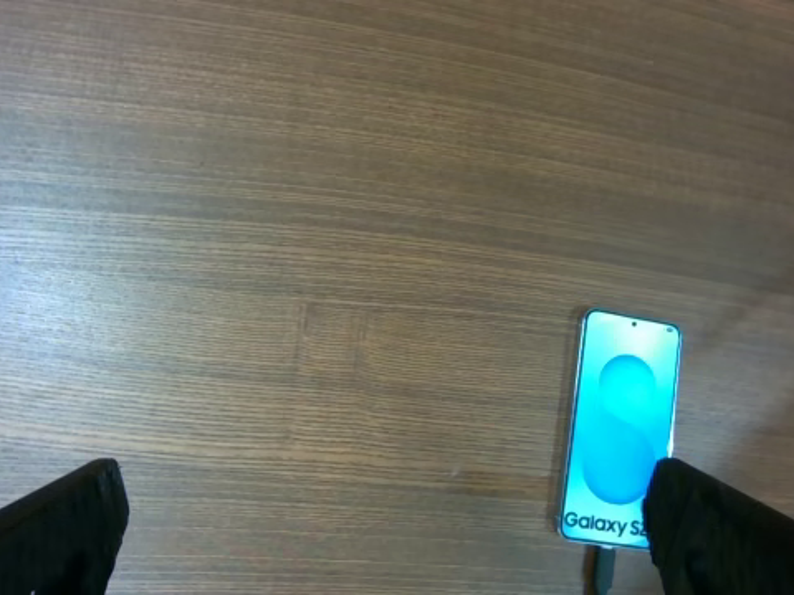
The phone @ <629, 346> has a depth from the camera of 34.9 cm.
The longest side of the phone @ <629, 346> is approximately 14.6 cm.
